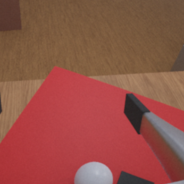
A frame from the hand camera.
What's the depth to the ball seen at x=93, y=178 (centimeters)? roughly 23.7 cm
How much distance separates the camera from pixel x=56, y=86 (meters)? roughly 0.406 m
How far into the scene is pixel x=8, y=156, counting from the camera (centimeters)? roughly 28.8 cm
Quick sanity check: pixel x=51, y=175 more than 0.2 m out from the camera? yep
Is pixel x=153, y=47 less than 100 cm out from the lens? nope
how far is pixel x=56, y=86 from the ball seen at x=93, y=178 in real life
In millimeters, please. roughly 227 mm
